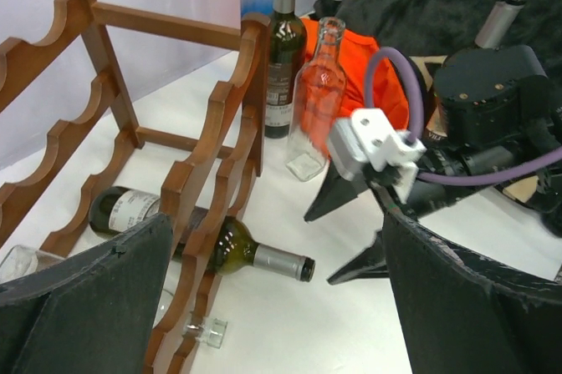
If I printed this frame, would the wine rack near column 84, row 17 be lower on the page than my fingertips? No
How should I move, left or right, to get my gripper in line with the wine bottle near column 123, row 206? Left
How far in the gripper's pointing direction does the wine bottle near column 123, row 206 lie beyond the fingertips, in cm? 17.3 cm
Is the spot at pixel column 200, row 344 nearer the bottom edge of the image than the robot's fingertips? Yes
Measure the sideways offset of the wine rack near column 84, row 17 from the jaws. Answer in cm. Left 21.7 cm
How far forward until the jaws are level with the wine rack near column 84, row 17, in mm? 314 mm
